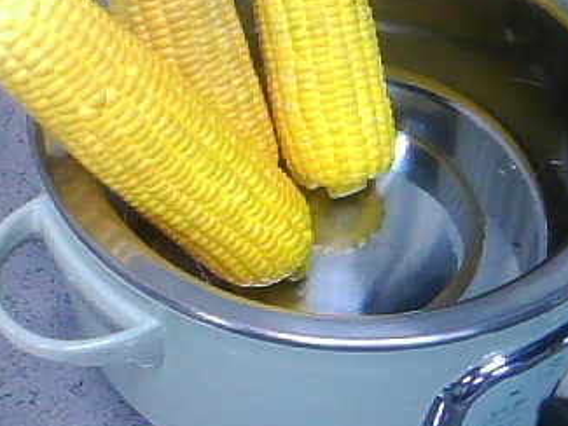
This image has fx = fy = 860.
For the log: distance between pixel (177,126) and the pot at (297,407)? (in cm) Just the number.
10.3
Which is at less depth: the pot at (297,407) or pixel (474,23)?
pot at (297,407)
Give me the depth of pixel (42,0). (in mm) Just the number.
268
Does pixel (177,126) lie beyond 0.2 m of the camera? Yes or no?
yes
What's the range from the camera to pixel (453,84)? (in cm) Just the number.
42.5
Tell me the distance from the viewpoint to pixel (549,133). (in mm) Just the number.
379
